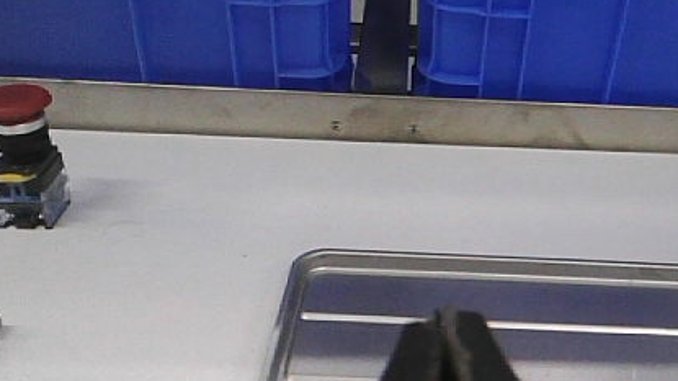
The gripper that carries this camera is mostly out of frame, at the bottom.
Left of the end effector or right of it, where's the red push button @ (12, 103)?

Easy: left.

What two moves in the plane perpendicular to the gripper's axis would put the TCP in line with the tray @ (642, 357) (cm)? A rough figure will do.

Aligning the claw with the tray @ (642, 357) in the gripper's frame takes 10 cm right and 16 cm down.

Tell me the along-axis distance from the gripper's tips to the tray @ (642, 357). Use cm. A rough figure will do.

The tray @ (642, 357) is 23 cm ahead.

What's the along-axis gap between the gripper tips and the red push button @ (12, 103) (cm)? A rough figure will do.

Approximately 32 cm.

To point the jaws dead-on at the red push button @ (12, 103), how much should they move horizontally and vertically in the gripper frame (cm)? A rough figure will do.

Move the gripper 23 cm left and 5 cm down.

